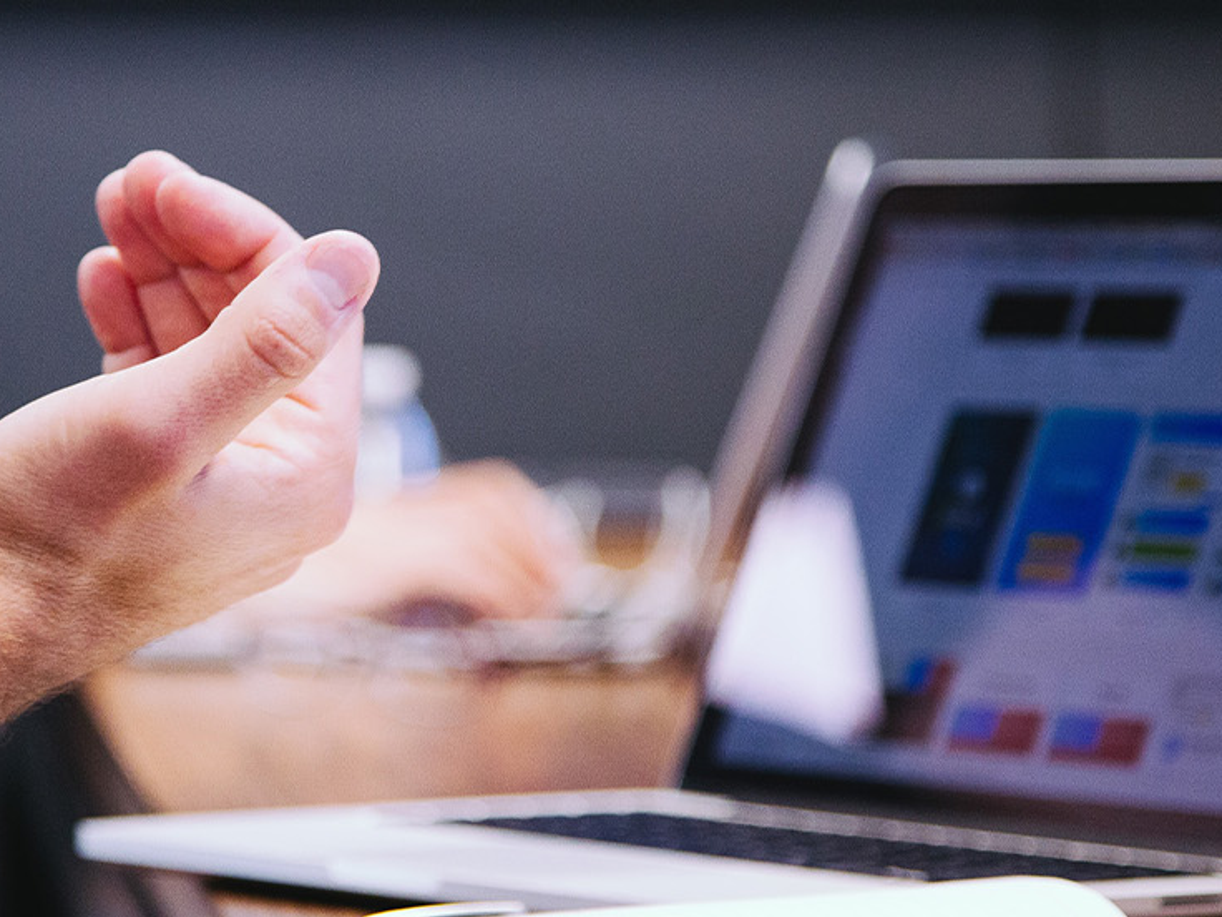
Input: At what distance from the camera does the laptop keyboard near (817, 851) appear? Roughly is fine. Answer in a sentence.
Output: Measured from the camera, the laptop keyboard near (817, 851) is 30 inches away.
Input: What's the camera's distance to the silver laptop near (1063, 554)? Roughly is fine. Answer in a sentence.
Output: The scene depth at the silver laptop near (1063, 554) is 32 inches.
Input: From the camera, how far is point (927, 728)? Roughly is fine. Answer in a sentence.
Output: Seen from the camera, point (927, 728) lies at a depth of 32 inches.
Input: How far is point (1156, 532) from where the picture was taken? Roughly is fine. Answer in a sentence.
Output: The estimated depth of point (1156, 532) from the camera is 31 inches.
